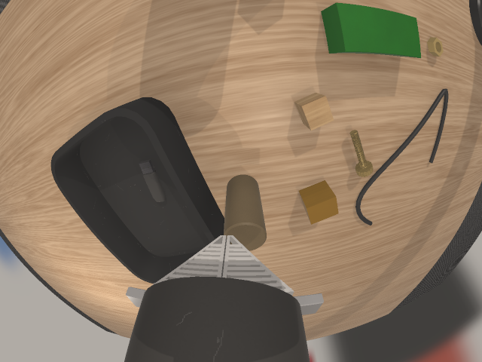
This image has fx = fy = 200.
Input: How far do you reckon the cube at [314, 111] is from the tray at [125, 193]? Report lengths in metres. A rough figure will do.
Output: That's roughly 0.20 metres.
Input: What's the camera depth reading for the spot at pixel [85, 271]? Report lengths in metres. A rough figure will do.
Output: 0.30 metres or so.
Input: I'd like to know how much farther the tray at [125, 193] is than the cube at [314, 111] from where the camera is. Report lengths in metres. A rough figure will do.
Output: Estimated 0.06 metres.
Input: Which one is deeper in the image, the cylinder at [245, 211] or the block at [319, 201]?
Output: The block, I'd say.
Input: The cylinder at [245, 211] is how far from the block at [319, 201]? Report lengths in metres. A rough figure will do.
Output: Looks like 0.08 metres.
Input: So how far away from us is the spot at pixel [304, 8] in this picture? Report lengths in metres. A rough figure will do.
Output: Its depth is about 0.11 metres.
